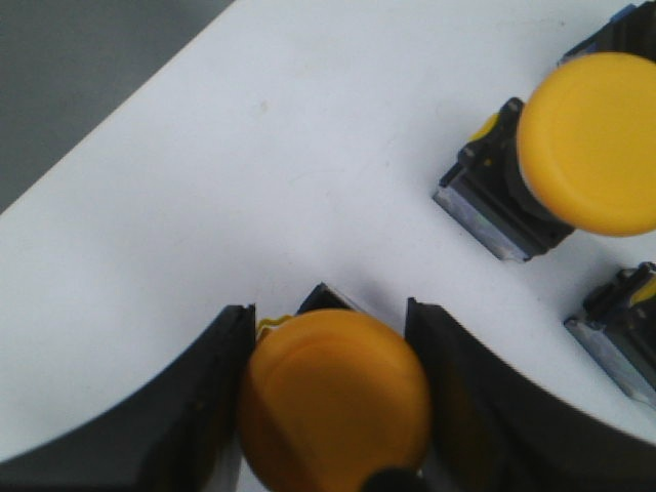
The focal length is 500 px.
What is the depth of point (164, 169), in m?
0.175
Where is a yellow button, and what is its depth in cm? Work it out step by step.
Position in the image: (586, 130)
Opposite edges: (586, 56), (586, 230)
Size in pixels = 230 - 56 = 174 px
Physical size ~ 3.6 cm
Depth = focal length * physical size / size in pixels = 500 * 3.6 / 174 = 10.3 cm
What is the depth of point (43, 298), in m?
0.169
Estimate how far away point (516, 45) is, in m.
0.184
